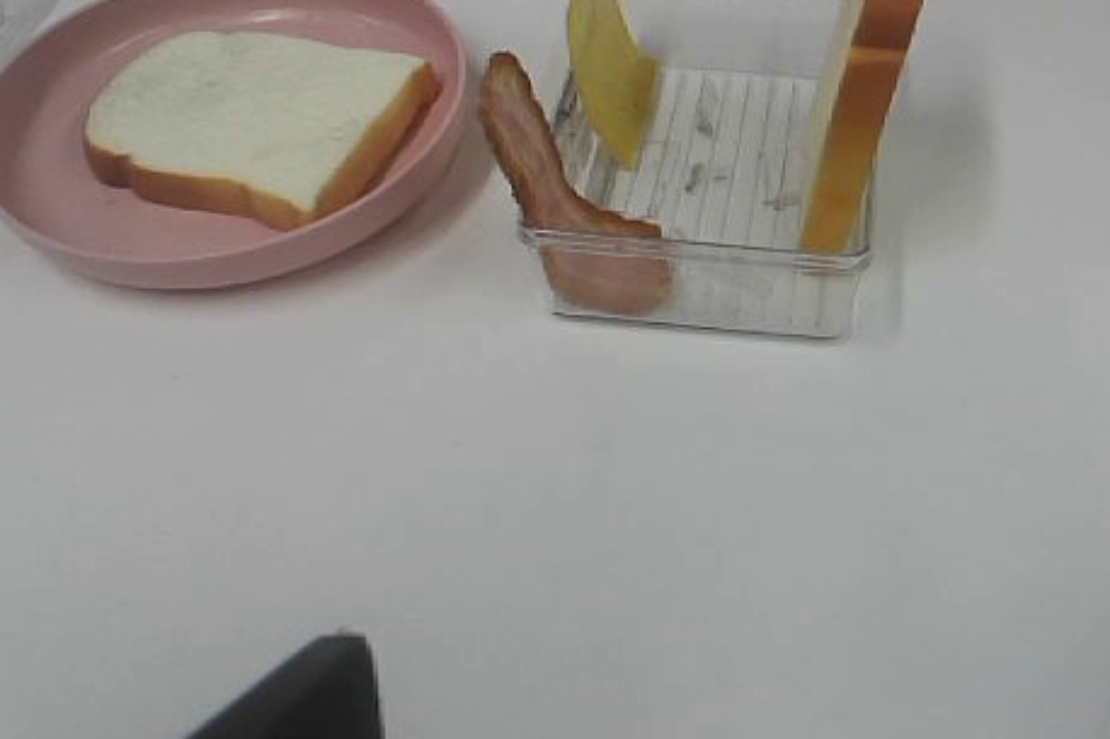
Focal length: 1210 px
1. quick one: in the image, would the bacon strip at pixel [619, 284] go down or up to get to the bread slice at pixel [262, 127]?
up
2. Is the bread slice at pixel [262, 127] narrow enough to fit between gripper fingers that open to 24 cm?
Yes
3. To put the bread slice at pixel [262, 127] where the bacon strip at pixel [619, 284] is, should it go right or left in the photo?
right
